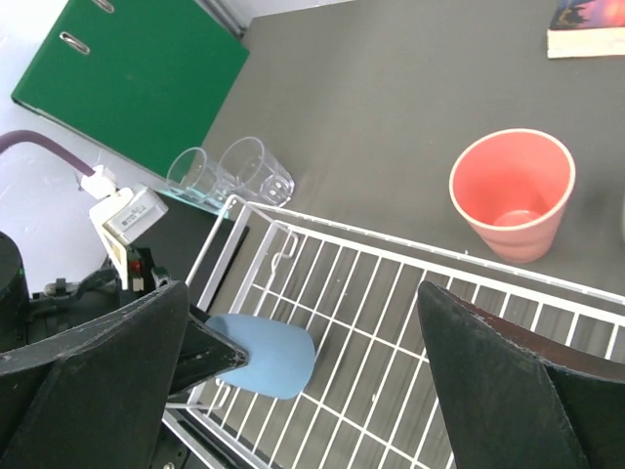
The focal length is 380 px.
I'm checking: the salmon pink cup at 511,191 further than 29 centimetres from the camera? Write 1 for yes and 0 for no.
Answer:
1
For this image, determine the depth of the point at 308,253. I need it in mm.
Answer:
524 millimetres.
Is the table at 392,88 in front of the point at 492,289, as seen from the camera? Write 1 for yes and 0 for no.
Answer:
0
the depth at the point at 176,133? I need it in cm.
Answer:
71.7 centimetres.
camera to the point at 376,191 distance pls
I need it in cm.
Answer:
50.3 centimetres.
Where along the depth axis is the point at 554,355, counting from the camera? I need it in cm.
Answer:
7.9 centimetres.
